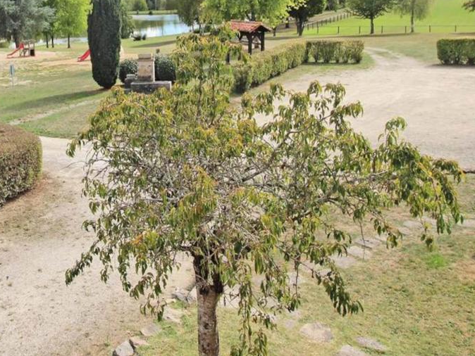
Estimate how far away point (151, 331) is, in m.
5.547
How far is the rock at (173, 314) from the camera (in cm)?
585.5
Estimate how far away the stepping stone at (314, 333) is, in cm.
546.9
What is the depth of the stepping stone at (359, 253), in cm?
724.8
